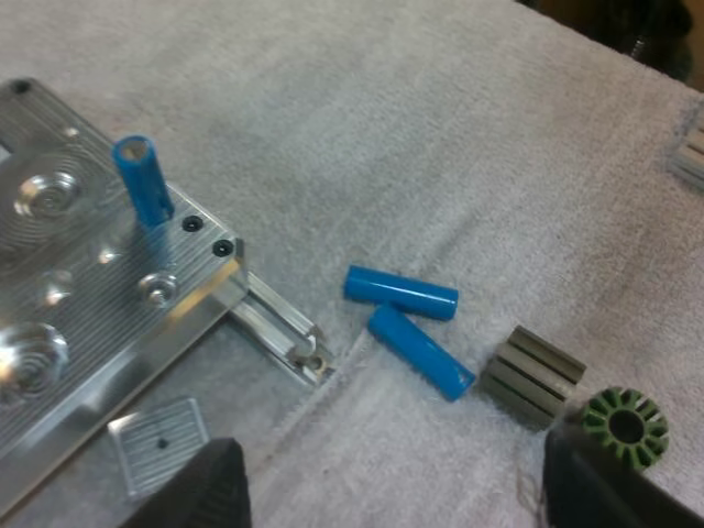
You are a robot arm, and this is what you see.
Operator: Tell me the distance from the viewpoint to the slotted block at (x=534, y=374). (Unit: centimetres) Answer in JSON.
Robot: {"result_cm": 33.4}
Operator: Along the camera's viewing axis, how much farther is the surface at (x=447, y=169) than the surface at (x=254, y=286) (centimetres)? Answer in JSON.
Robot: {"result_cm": 8.0}
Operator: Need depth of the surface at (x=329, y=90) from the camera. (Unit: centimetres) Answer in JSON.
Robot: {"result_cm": 47.4}
